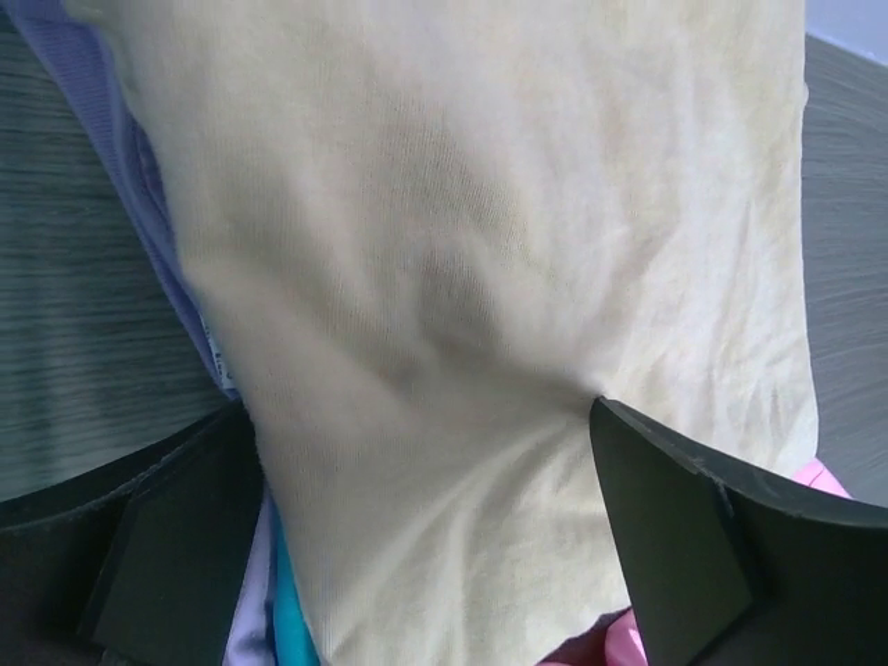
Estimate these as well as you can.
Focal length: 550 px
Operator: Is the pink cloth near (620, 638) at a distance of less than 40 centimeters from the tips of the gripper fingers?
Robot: Yes.
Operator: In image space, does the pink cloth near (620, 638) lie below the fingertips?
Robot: Yes.
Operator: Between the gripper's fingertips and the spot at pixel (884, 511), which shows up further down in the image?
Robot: The spot at pixel (884, 511).
